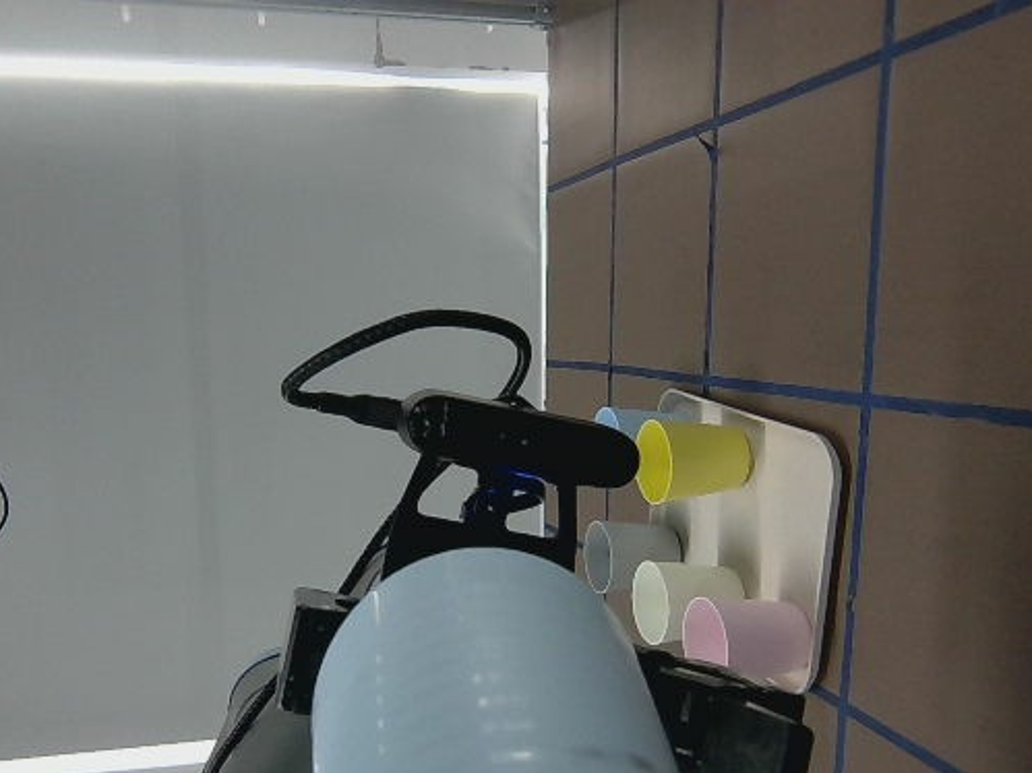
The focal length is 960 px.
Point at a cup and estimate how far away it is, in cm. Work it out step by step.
Location: (687, 459)
Opposite edges: (694, 424), (694, 495)
Size in pixels = 495 - 424 = 71 px
Real size: about 6.3 cm
Distance = focal length * real size / size in pixels = 960 * 6.3 / 71 = 85.2 cm
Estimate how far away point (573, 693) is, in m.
0.153
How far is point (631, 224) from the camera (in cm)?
108.4
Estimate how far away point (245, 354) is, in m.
1.554
